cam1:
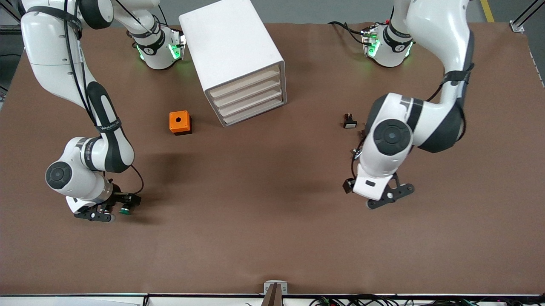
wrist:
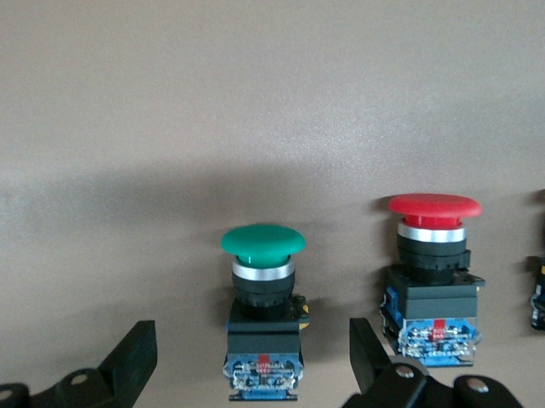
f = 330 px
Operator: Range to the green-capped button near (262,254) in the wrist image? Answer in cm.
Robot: About 14.0 cm.
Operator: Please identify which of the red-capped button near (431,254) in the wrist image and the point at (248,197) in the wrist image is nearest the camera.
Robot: The red-capped button near (431,254) in the wrist image.
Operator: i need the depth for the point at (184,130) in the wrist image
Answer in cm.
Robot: About 16.3 cm.
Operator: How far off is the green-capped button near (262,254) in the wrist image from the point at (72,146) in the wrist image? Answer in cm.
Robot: About 11.0 cm.
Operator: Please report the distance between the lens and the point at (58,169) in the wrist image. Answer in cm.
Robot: About 16.4 cm.
